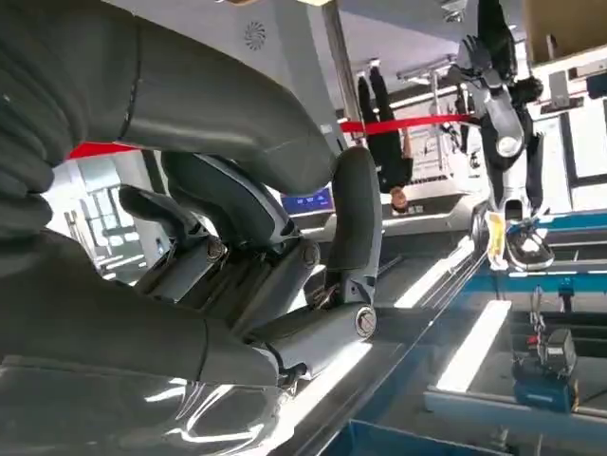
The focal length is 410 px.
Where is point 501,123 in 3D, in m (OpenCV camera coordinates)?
(0.812, -0.431, 1.624)

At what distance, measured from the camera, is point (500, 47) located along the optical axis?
1.711m

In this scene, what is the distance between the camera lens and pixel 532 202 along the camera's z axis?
1705mm

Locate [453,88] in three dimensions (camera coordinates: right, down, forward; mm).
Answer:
(2424, -2243, 6441)

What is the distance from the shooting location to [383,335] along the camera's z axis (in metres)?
4.053

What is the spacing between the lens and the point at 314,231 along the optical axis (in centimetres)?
890.5

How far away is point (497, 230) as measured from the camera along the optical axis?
193.8 cm

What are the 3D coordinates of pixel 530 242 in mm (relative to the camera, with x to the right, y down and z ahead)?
(1127, 73, 1947)

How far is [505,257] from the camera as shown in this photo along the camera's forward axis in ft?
6.516

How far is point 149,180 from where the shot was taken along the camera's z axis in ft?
12.198

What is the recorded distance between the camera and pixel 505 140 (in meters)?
1.625

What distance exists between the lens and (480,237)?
495.5 cm

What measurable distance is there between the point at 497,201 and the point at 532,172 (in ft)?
0.629
